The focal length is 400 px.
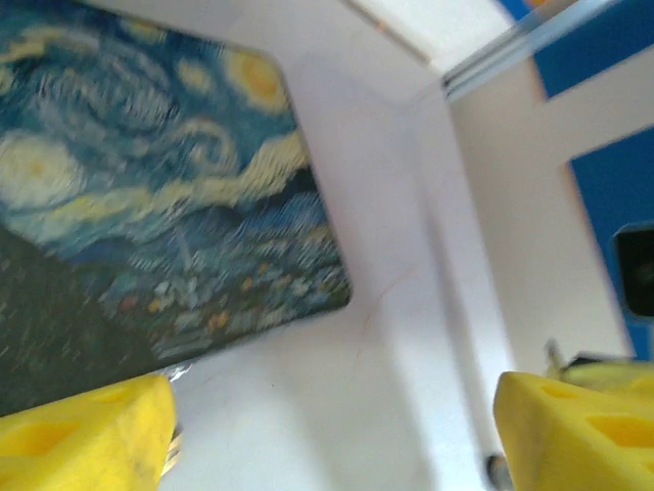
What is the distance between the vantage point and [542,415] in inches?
2.94

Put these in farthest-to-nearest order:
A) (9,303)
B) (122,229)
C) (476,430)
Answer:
(476,430), (122,229), (9,303)

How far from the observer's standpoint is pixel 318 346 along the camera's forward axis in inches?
13.10

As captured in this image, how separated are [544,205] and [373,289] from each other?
39.6 cm

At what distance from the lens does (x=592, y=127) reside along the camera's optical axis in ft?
1.986

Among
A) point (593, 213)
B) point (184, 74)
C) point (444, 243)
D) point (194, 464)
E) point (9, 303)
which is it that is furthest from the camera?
point (593, 213)

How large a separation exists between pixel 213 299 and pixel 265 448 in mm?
143

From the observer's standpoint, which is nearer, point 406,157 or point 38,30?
point 38,30

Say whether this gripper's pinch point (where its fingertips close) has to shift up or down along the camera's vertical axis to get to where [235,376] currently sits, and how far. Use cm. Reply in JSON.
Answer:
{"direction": "down", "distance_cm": 5.7}

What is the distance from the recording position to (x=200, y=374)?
26.0cm

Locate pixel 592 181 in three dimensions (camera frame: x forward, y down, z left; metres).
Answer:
(0.595, -0.092, -0.395)

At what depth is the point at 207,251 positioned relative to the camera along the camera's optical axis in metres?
0.196

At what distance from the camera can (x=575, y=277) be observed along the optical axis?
59.3 centimetres

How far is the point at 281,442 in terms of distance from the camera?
0.284 m

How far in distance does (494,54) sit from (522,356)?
520mm

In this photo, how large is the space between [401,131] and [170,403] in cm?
51.3

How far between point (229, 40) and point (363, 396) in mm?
348

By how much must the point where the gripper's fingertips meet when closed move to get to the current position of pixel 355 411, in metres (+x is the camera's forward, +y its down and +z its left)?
(0.246, 0.108, -0.021)

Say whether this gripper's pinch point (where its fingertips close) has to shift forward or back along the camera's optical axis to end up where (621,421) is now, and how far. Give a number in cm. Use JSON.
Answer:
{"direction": "back", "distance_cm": 2.3}

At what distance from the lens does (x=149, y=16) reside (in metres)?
0.320

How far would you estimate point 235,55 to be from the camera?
0.248 meters

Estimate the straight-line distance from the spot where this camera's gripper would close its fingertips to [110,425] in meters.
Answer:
0.046

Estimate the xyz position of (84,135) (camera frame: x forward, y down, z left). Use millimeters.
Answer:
(172, -46, 105)

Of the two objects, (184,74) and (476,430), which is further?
(476,430)

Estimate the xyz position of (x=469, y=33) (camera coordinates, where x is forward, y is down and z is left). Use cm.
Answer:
(68.1, -35.8, -24.2)

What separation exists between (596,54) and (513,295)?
394 mm

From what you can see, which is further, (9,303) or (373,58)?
(373,58)
